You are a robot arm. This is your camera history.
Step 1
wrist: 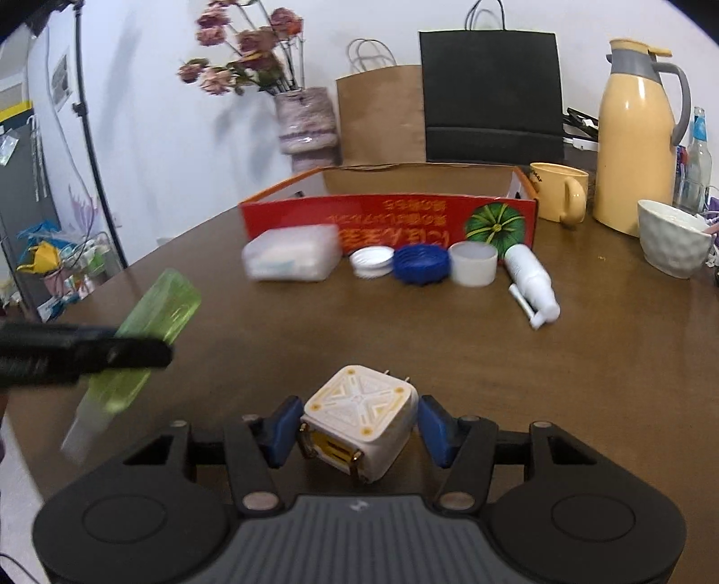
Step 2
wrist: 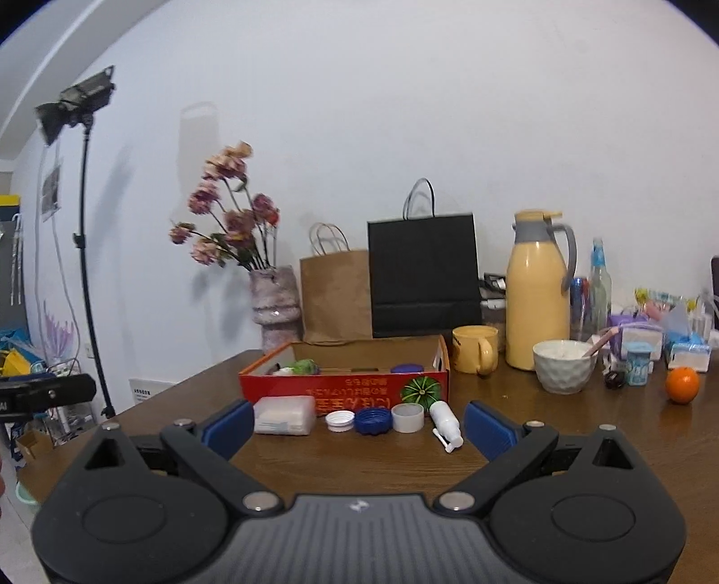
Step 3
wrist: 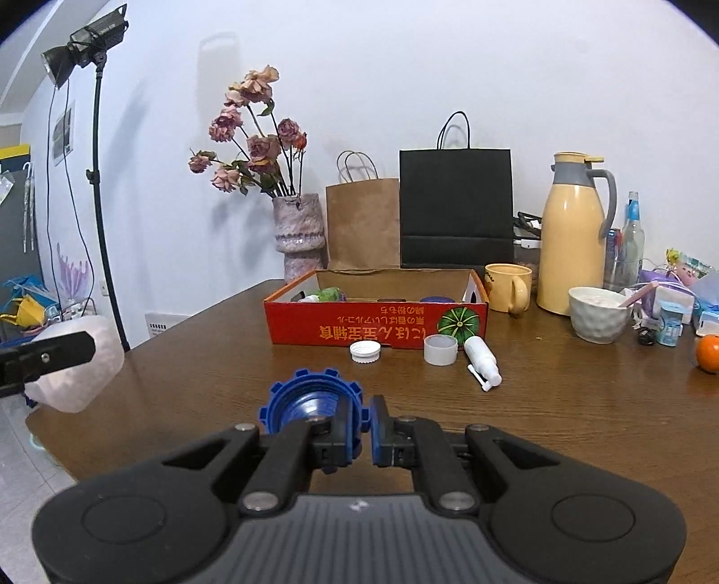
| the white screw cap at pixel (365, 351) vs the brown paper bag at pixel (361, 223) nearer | The white screw cap |
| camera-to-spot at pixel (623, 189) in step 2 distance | 0.652 m |
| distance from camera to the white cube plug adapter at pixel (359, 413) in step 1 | 0.126 m |
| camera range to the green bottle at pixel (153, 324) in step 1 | 0.159 m |
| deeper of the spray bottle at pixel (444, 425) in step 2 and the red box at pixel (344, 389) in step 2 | The red box |
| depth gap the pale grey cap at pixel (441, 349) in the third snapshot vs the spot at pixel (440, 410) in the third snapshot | 0.079 m |
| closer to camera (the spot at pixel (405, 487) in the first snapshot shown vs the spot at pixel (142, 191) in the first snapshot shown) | The spot at pixel (405, 487) in the first snapshot shown |
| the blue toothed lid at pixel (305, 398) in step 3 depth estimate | 0.142 m |
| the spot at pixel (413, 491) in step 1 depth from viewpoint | 0.134 m |
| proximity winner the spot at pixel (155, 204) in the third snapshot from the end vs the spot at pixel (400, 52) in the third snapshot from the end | The spot at pixel (400, 52) in the third snapshot from the end |
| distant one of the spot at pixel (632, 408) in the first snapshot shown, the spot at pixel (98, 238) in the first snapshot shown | The spot at pixel (98, 238) in the first snapshot shown |
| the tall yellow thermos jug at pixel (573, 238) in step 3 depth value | 0.496 m |
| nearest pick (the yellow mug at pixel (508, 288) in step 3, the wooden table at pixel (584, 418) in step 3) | The wooden table |
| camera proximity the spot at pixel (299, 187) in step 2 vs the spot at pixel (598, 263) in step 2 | The spot at pixel (598, 263) in step 2 |
